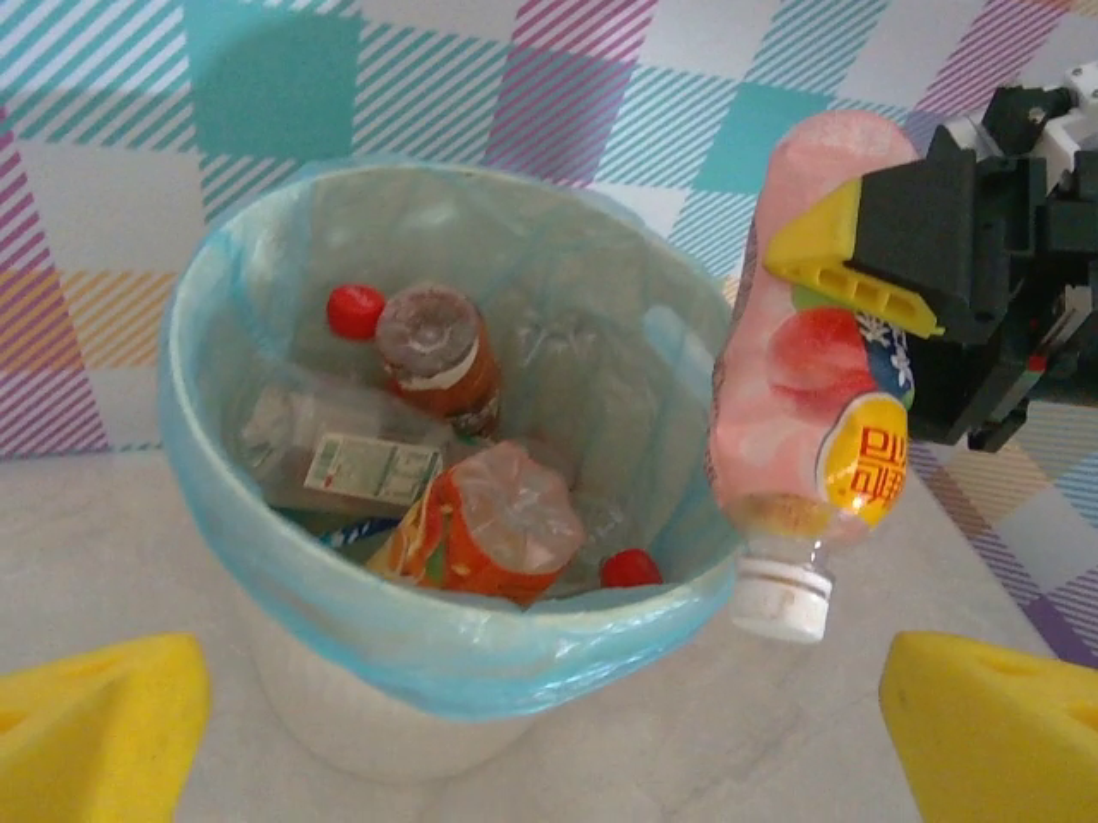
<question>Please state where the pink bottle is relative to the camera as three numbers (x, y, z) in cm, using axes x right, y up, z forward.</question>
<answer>(9.0, 0.8, 21.9)</answer>
